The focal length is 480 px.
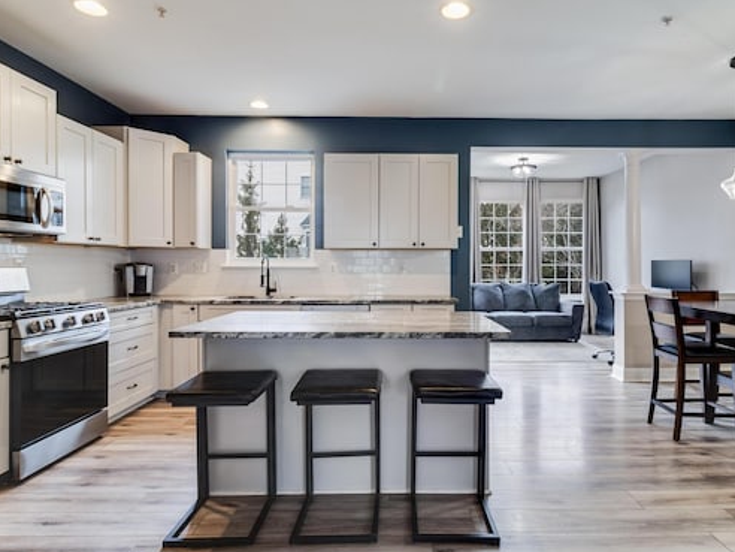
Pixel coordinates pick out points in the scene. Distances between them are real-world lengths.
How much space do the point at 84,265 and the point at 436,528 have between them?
11.9 feet

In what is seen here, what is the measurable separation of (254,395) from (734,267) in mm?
5437

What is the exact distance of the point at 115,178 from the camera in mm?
4279

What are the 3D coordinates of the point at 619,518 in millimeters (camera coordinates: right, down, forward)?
(1186, 1137, 2206)

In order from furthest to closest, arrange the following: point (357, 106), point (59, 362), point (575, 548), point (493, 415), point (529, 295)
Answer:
point (529, 295) → point (357, 106) → point (493, 415) → point (59, 362) → point (575, 548)

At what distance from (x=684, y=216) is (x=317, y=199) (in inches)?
192

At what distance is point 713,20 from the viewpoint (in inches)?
108

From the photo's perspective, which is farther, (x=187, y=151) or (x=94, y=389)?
(x=187, y=151)

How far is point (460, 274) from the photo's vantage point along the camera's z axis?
15.9 ft

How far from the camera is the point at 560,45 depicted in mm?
3107

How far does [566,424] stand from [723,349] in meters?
1.23

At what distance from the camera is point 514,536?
2.10m

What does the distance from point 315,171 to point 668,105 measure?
3.41m

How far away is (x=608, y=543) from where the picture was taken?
6.61 feet

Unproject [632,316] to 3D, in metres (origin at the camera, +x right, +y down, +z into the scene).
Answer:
(2.76, 0.42, 4.84)

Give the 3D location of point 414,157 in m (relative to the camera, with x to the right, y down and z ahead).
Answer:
(0.46, -1.13, 4.59)

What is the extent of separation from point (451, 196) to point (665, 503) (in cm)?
303

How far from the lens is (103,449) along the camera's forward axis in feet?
10.7

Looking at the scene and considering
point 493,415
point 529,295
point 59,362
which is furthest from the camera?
point 529,295

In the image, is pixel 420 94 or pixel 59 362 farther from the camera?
pixel 420 94

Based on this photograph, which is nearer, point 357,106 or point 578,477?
point 578,477

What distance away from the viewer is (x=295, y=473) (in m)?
2.55

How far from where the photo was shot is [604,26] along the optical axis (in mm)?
2835
